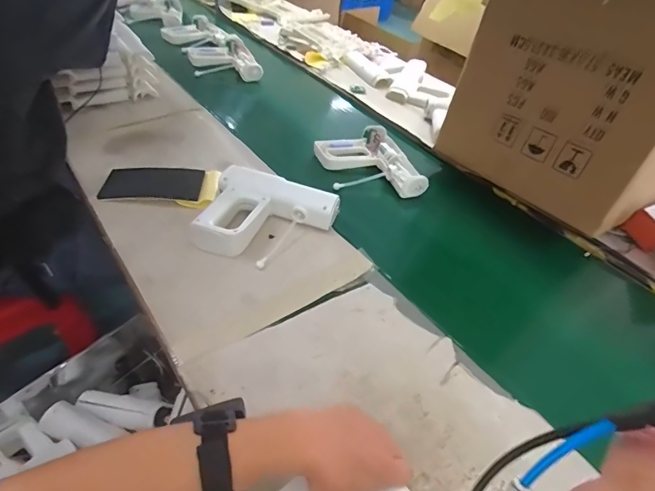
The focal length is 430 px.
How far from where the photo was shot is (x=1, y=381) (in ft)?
3.81

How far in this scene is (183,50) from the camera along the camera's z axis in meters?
1.36

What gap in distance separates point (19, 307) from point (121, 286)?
21.2cm

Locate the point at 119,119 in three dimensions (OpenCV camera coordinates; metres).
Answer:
(-0.488, -0.295, 0.972)

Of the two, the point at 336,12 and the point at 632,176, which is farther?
the point at 336,12

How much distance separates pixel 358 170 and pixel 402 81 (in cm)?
48.6

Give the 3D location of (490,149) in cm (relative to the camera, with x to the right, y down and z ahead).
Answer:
(31.6, -18.8, 86.5)

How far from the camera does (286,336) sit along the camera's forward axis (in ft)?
1.97

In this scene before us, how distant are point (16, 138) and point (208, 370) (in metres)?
0.66

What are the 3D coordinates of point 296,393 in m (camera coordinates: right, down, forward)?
(-0.040, 0.187, 0.538)

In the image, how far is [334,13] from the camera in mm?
2469

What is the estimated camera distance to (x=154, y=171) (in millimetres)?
827

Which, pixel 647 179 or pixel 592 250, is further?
pixel 592 250

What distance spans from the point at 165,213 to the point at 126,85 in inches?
19.86

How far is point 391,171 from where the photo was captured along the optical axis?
906 mm

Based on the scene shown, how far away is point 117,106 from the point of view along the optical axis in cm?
100.9

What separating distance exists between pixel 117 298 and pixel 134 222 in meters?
0.44

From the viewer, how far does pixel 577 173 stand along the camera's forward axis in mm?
769

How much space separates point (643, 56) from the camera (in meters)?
0.67

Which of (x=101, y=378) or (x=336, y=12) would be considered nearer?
(x=101, y=378)

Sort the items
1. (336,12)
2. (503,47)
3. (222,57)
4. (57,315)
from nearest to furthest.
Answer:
(503,47) < (57,315) < (222,57) < (336,12)

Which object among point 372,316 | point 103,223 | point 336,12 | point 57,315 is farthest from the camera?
point 336,12

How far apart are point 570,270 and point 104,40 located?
3.247ft
